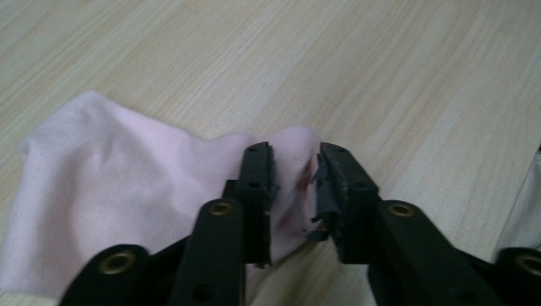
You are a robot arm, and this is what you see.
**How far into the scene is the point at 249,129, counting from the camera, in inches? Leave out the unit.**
5.0

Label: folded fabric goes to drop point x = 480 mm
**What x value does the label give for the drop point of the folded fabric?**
The label gives x = 480 mm.

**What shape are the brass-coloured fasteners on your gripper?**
They are round.

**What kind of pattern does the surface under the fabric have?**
It has a pale wood-grain pattern of fine streaks.

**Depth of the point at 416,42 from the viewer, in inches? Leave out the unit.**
5.5

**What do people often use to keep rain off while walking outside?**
An umbrella

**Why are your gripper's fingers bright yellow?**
My gripper's fingers aren't yellow; they are black.

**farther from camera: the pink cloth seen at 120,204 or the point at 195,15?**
point at 195,15

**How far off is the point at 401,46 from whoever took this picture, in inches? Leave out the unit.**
5.5

